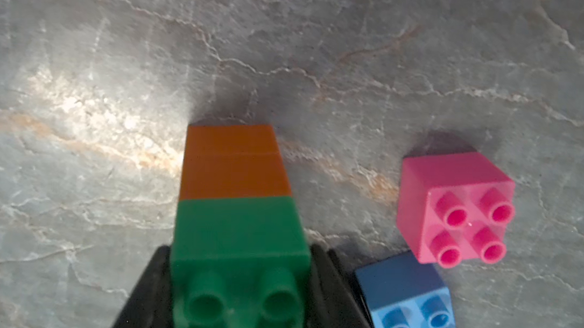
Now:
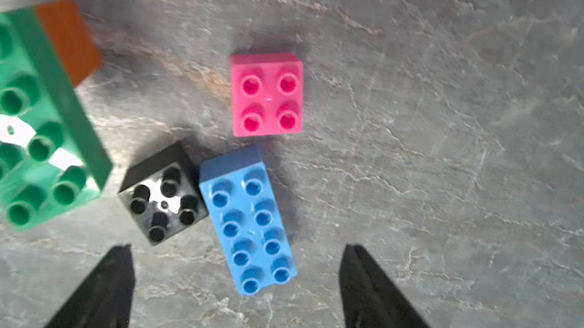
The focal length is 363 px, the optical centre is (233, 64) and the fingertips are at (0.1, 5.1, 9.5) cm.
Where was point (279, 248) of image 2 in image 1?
out of view
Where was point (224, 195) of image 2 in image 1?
out of view
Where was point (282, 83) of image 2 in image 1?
[495, 212]
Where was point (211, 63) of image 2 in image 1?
[380, 167]
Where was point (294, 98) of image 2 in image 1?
[504, 227]
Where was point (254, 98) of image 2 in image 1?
[454, 226]
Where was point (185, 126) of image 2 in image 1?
[341, 234]
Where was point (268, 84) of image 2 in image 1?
[472, 211]
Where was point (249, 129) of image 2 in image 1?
[446, 260]
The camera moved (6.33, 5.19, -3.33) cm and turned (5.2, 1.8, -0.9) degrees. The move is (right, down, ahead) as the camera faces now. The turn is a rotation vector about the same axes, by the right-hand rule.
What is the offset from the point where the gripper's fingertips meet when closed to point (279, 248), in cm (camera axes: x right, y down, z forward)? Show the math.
In image 1: out of view, so can't triangulate
Depth by eye ≈ 17.5 cm
Right of the camera ≈ 2.2 cm
Down from the camera ≈ 8.3 cm
Offset = (right, down, depth) - fingertips = (2.2, 8.3, 17.5) - (0.1, 5.1, 9.5) = (2.1, 3.2, 8.0) cm
Between the fingers? no
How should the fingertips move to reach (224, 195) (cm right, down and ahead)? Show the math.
In image 1: out of view, so can't triangulate
Depth by eye ≈ 16.9 cm
Right of the camera ≈ -0.4 cm
Down from the camera ≈ 5.7 cm
Offset = (right, down, depth) - fingertips = (-0.4, 5.7, 16.9) - (0.1, 5.1, 9.5) = (-0.5, 0.6, 7.4) cm
Between the fingers? no
